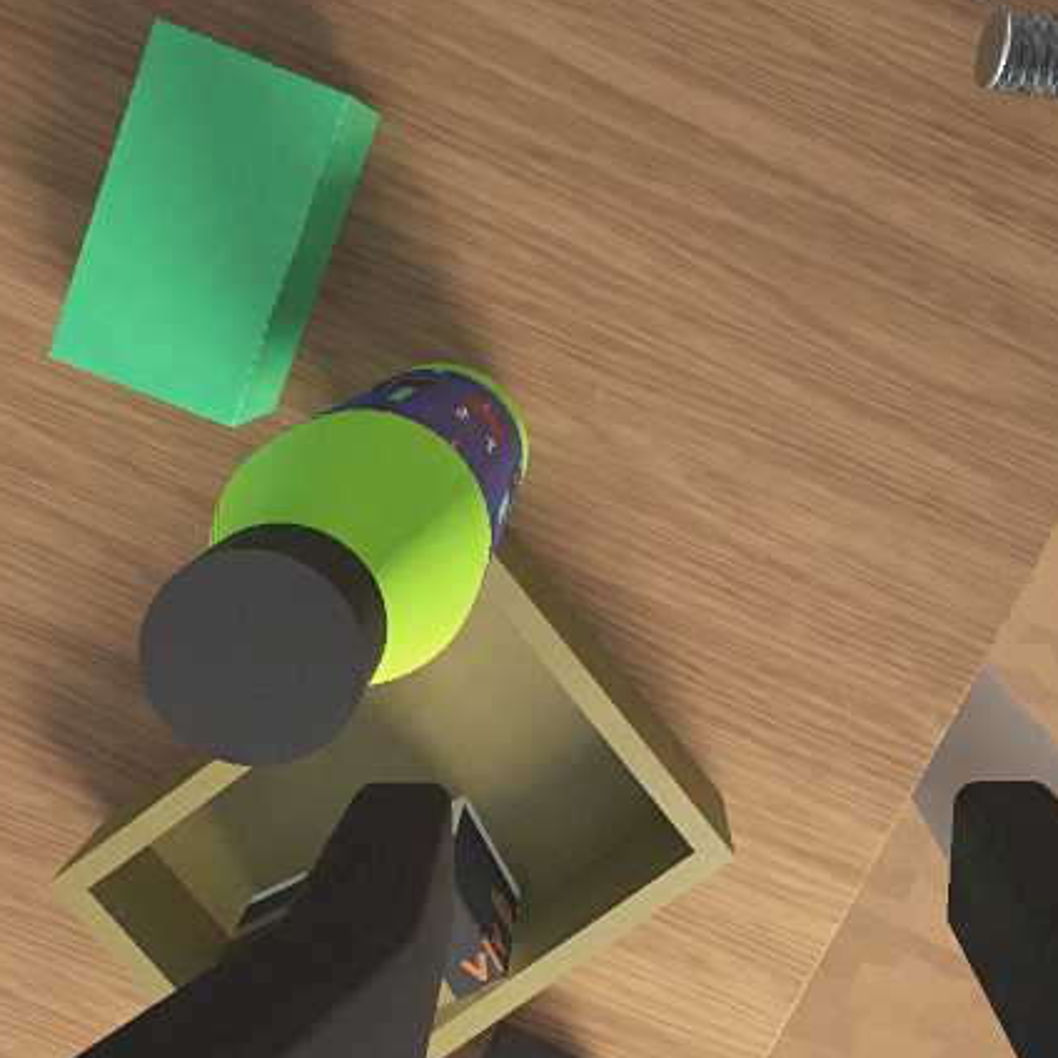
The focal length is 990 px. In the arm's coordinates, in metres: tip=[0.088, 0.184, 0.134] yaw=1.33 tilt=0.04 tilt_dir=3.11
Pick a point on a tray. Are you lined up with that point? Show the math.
Tray: pixel (460, 739)
Going straight down, the gripper lands at: (641, 477)
Error right in the picture ≈ -0.053 m
Error up in the picture ≈ -0.078 m
Picture right, in the arm's axes = (cos(yaw), sin(yaw)) = (cos(1.33), sin(1.33)) = (0.238, 0.971)
Picture up, in the arm's axes = (-sin(yaw), cos(yaw)) = (-0.971, 0.238)
Move = error right · picture right + error up · picture up = -0.053 · (0.238, 0.971) + (-0.078) · (-0.971, 0.238) = (0.063, -0.070) m
Goal = tip + move = (0.088, 0.184) + (0.063, -0.070) = (0.151, 0.114) m
Length of the move = √(0.063² + (-0.070)²) = 0.094 m
Lined up (within 0.02 m)? 0.094 ≥ 0.02, so no
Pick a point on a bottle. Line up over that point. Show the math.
Bottle: pixel (313, 585)
Going straight down, the gripper lands at: (641, 477)
Error right in the picture ≈ -0.048 m
Error up in the picture ≈ 0.018 m (as if seen from straight overhead; perspective puts the point's pixel below the landing spot)
Picture right, in the arm's axes = (cos(yaw), sin(yaw)) = (cos(1.33), sin(1.33)) = (0.238, 0.971)
Picture up, in the arm's axes = (-sin(yaw), cos(yaw)) = (-0.971, 0.238)
Move = error right · picture right + error up · picture up = -0.048 · (0.238, 0.971) + 0.018 · (-0.971, 0.238) = (-0.029, -0.042) m
Goal = tip + move = (0.088, 0.184) + (-0.029, -0.042) = (0.059, 0.142) m
Length of the move = √((-0.029)² + (-0.042)²) = 0.051 m
Lined up already (within 0.02 m)? 0.051 ≥ 0.02, so no
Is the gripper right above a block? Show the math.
Block: pixel (213, 228)
Going straight down, the gripper lands at: (641, 477)
Error right in the picture ≈ -0.105 m
Error up in the picture ≈ 0.068 m
Picture right, in the arm's axes = (cos(yaw), sin(yaw)) = (cos(1.33), sin(1.33)) = (0.238, 0.971)
Picture up, in the arm's axes = (-sin(yaw), cos(yaw)) = (-0.971, 0.238)
Move = error right · picture right + error up · picture up = -0.105 · (0.238, 0.971) + 0.068 · (-0.971, 0.238) = (-0.091, -0.086) m
Goal = tip + move = (0.088, 0.184) + (-0.091, -0.086) = (-0.003, 0.098) m
Length of the move = √((-0.091)² + (-0.086)²) = 0.125 m
Lined up (within 0.02 m)? 0.125 ≥ 0.02, so no
